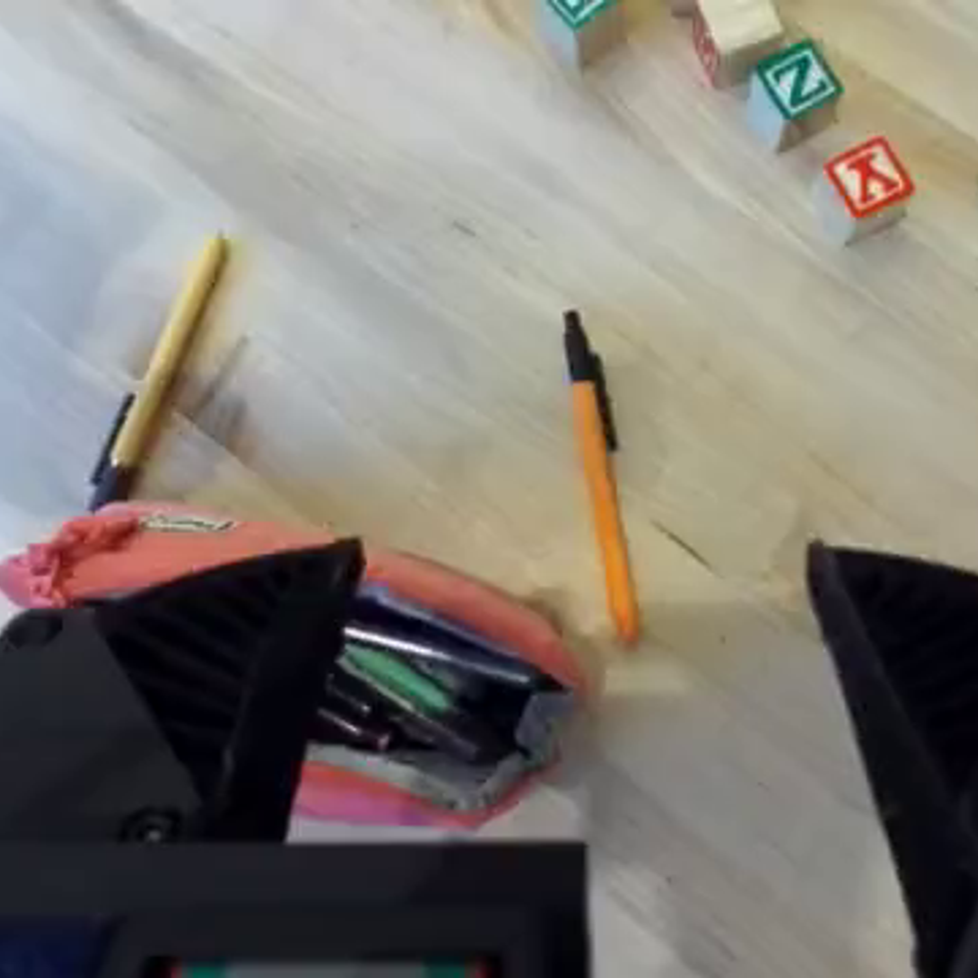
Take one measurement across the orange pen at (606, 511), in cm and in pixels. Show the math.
Physical size ≈ 14.4 cm
Edges: (579, 318), (626, 643)
Size in pixels = sqrt((626 - 579)^2 + (643 - 318)^2) = 328 px
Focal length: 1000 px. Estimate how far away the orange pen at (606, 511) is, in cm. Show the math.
Distance from the camera = focal length * physical size / size in pixels = 1000 * 14.4 / 328 = 43.9 cm
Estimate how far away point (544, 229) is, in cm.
45.6
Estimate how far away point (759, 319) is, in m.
0.444
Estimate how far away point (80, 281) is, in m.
0.465
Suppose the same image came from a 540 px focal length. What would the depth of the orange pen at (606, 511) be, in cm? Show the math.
Distance from the camera = focal length * physical size / size in pixels = 540 * 14.4 / 328 = 23.7 cm
